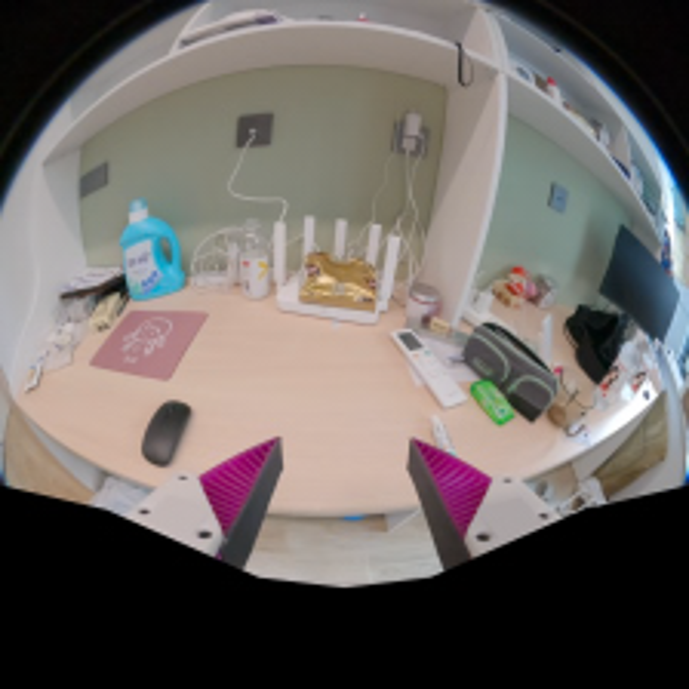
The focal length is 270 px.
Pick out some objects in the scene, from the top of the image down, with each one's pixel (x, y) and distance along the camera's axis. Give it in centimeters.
1. clear plastic bottle: [253, 253]; 53.8 cm
2. blue detergent bottle: [149, 275]; 54.3 cm
3. gold foil package: [352, 284]; 52.4 cm
4. white wifi router: [287, 290]; 58.5 cm
5. glass jar: [422, 299]; 55.3 cm
6. pink mouse pad: [143, 342]; 44.9 cm
7. white remote control: [419, 355]; 47.3 cm
8. dark gray pencil case: [496, 355]; 40.7 cm
9. green packet: [487, 395]; 40.4 cm
10. black computer mouse: [167, 426]; 29.7 cm

